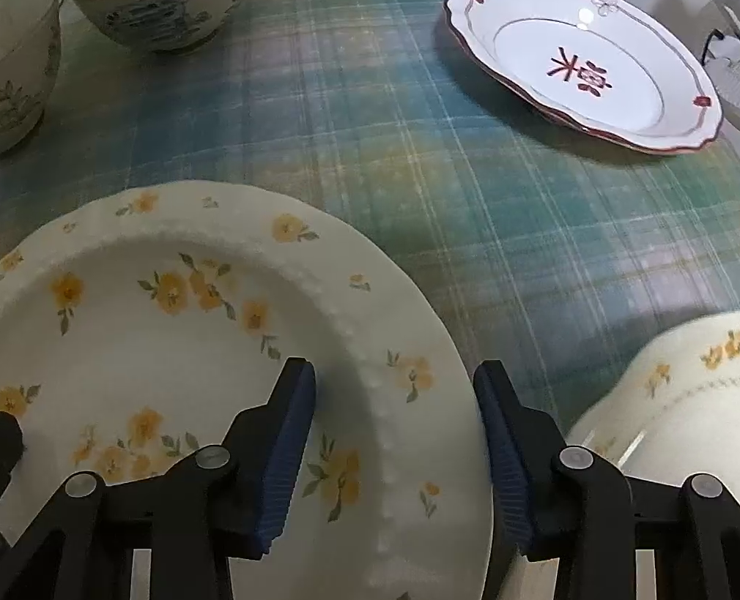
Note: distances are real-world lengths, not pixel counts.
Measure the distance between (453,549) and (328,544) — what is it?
3.7 cm

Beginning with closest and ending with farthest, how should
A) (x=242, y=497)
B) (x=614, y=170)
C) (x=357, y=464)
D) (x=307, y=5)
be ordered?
(x=242, y=497), (x=357, y=464), (x=614, y=170), (x=307, y=5)

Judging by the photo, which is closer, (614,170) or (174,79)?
(614,170)

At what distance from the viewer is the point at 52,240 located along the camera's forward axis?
138 mm

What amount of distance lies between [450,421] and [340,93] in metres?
0.179

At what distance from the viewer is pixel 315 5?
25.5 cm

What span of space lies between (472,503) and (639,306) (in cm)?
12.7

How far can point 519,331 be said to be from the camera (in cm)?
16.6

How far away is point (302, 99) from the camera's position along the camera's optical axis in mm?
214

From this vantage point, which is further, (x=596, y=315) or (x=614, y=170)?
(x=614, y=170)

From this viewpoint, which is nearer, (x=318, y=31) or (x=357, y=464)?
(x=357, y=464)

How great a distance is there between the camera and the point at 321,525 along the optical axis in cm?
11.5

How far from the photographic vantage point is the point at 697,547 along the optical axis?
51 millimetres

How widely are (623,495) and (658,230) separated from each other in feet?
0.554

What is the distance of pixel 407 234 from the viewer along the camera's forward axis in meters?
0.182

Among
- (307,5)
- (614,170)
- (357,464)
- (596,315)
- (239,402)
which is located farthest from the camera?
(307,5)

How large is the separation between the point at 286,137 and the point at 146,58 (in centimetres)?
13.0

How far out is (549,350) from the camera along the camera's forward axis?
16.2cm

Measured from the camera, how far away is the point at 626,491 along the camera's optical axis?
0.066 meters

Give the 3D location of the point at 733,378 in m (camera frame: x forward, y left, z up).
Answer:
(0.136, -0.144, -0.036)

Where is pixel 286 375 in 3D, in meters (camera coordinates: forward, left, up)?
(0.110, 0.021, -0.019)

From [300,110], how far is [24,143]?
6.96 inches

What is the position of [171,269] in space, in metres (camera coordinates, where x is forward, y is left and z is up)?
(0.143, 0.067, 0.009)
